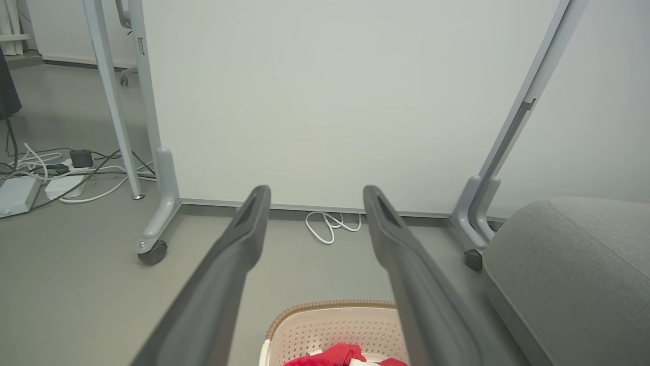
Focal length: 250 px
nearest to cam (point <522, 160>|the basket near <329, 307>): the basket near <329, 307>
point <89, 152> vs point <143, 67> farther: point <89, 152>
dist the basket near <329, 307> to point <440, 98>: 585 millimeters
